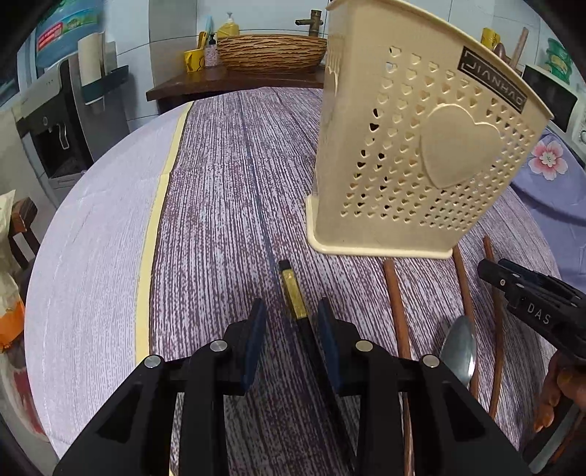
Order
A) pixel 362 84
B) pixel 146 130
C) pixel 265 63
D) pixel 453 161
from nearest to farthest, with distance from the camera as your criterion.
1. pixel 362 84
2. pixel 453 161
3. pixel 146 130
4. pixel 265 63

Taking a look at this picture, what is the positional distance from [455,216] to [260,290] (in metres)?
0.143

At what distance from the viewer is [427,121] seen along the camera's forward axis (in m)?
0.074

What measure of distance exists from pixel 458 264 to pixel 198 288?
0.687 feet

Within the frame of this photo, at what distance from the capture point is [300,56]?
0.499 m

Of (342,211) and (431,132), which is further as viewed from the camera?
(342,211)

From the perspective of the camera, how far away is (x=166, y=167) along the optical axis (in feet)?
0.680

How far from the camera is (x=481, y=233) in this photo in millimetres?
190

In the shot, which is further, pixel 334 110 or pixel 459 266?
pixel 459 266

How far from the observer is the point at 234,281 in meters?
0.139

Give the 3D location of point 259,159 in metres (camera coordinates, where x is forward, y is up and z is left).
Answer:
(0.219, 0.089, 0.035)

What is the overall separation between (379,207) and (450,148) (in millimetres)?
56

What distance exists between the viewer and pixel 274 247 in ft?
0.517

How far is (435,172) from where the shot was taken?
0.318ft

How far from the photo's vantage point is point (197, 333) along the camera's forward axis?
0.381 ft

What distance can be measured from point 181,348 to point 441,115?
0.179 metres

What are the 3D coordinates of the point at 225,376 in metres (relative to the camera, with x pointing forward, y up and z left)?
(0.063, -0.043, 0.022)

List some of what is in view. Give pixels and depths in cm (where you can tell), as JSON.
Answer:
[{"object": "desk", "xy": [219, 204], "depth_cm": 17.8}, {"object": "basket", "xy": [271, 52]}, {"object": "spoon", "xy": [459, 351], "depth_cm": 9.9}, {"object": "utensil holder", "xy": [421, 157], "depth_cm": 9.2}, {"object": "black chopstick", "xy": [311, 340], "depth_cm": 12.1}]
